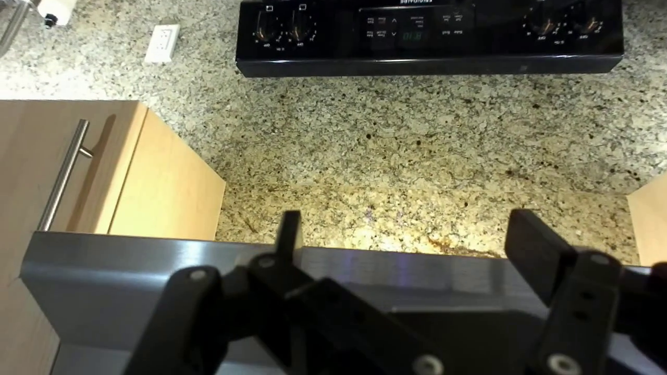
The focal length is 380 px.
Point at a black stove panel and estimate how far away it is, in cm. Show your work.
Pixel: (432, 37)
Edge pixels: (237, 38), (623, 38)
Size in the image = 623 - 237 = 386 px
Real size: about 75.6 cm
Depth = focal length * real size / size in the image = 380 * 75.6 / 386 = 74.4 cm
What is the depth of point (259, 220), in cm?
76.7
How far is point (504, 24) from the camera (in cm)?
75.8
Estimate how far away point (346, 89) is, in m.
0.851
